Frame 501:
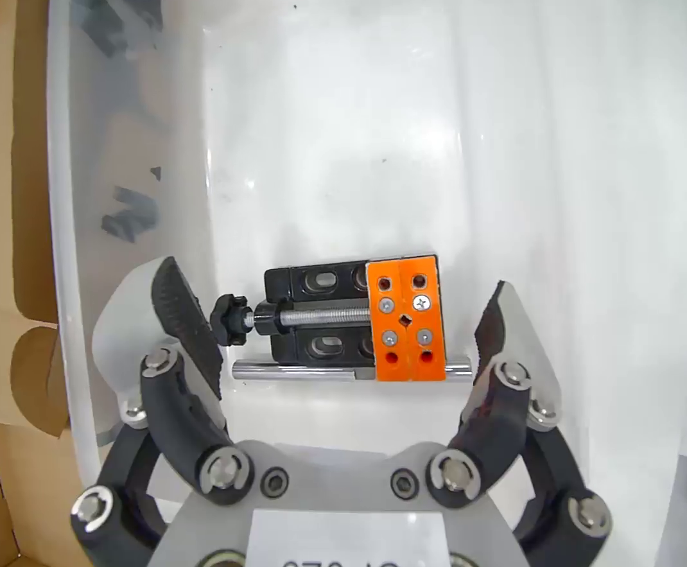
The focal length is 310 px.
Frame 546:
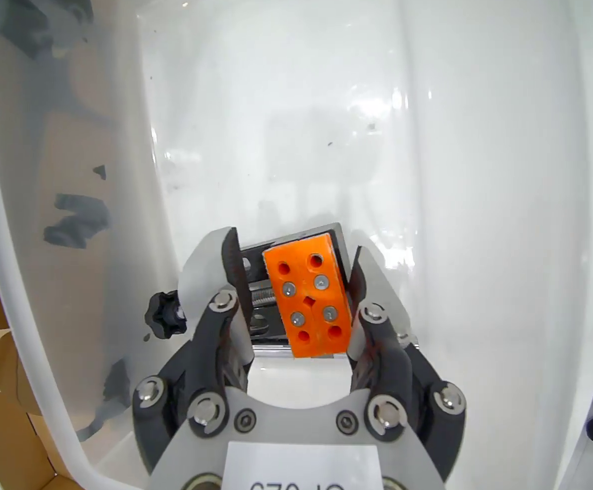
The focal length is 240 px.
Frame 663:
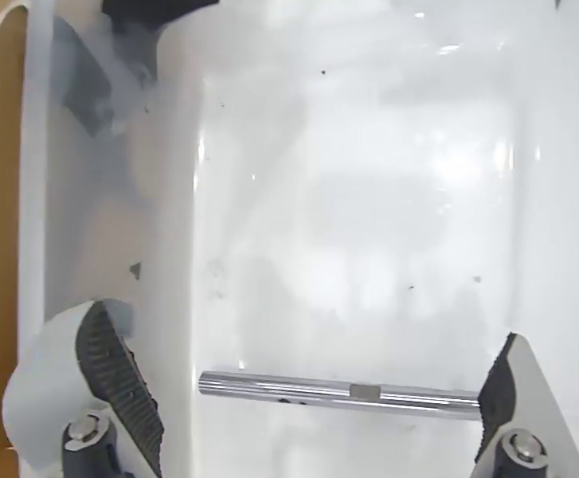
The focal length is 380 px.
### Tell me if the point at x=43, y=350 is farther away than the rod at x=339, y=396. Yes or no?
no

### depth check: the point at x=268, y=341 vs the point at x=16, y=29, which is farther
point at x=268, y=341

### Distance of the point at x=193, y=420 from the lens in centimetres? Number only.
21

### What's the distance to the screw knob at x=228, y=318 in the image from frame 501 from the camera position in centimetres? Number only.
18

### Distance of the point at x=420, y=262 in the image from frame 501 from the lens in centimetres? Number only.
14

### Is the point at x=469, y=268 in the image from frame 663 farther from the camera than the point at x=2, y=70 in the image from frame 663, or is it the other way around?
point at x=469, y=268 in the image from frame 663

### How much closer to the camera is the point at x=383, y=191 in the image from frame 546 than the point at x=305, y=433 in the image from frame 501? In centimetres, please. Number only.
7

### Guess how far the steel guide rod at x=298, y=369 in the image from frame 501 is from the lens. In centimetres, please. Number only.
19

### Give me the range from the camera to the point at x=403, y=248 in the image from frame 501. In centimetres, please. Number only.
19

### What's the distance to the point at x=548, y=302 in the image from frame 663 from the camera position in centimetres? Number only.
17

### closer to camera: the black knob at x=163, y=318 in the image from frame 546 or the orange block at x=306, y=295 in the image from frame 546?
orange block

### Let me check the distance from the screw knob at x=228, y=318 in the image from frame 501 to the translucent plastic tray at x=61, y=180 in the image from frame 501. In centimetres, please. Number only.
11

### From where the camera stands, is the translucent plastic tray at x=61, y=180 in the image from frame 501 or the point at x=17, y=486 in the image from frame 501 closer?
translucent plastic tray at x=61, y=180 in the image from frame 501

